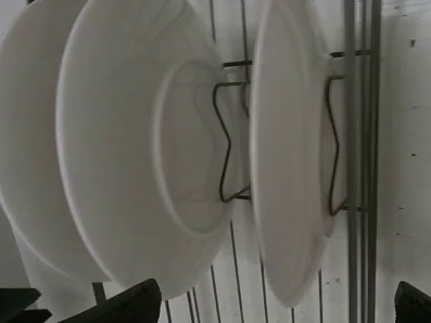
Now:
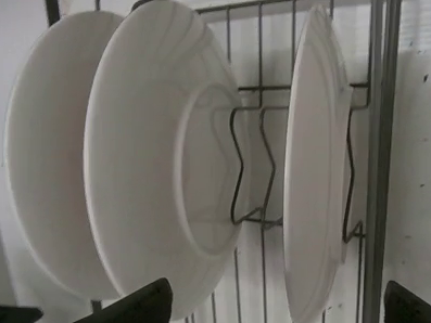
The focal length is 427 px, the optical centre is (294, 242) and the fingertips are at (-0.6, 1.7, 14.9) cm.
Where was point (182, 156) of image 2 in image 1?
[161, 136]
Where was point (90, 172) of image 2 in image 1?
[65, 154]
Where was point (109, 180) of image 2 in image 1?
[84, 162]
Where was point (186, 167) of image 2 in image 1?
[166, 147]
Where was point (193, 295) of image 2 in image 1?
[187, 274]
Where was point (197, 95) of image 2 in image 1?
[173, 72]
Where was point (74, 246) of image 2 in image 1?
[59, 228]
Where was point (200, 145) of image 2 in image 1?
[183, 124]
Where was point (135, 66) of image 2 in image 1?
[105, 45]
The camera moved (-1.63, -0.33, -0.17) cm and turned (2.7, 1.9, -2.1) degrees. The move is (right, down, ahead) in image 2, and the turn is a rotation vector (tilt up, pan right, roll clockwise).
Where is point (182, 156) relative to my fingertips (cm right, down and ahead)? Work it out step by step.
Same point in image 1: (161, 136)
Lens distortion: small
Without the rotation = (161, 136) rotated by (-2.7, -1.9, 2.1) degrees = (150, 151)
Parallax in x = 150 - 182 = -32 px
Pixels from centre = 150 - 294 = -144 px
Depth = (focal length × move right - pixels from centre × move ahead) / parallax = (427 × (-1.63) - (-144) × (-0.17)) / (-32) = (-696.01 - 24.48) / (-32) = -720.49 / (-32) = 22.5 cm
Right of the camera = (x - centre x) × depth / focal length = (182 - 294) × 22.5 / 427 = -5.9 cm
Down from the camera = (y - centre y) × depth / focal length = (156 - 242) × 22.5 / 427 = -4.5 cm
Offset = (right, down, depth) - fingertips = (-5.9, -4.5, 22.5) - (-0.6, 1.7, 14.9) = (-5.3, -6.2, 7.6) cm
Would the fingertips close on that exact spot? no
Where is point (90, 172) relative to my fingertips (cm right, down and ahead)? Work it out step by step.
Same point in image 1: (65, 154)
Lens distortion: small
Without the rotation = (65, 154) rotated by (-2.7, -1.9, 2.1) degrees = (52, 165)
Parallax in x = 52 - 90 = -38 px
Pixels from centre = 52 - 294 = -242 px
Depth = (focal length × move right - pixels from centre × move ahead) / parallax = (427 × (-1.63) - (-242) × (-0.17)) / (-38) = (-696.01 - 41.14) / (-38) = -737.15 / (-38) = 19.4 cm
Right of the camera = (x - centre x) × depth / focal length = (90 - 294) × 19.4 / 427 = -9.3 cm
Down from the camera = (y - centre y) × depth / focal length = (172 - 242) × 19.4 / 427 = -3.2 cm
Offset = (right, down, depth) - fingertips = (-9.3, -3.2, 19.4) - (-0.6, 1.7, 14.9) = (-8.7, -4.9, 4.5) cm
Would the fingertips close on that exact spot? no
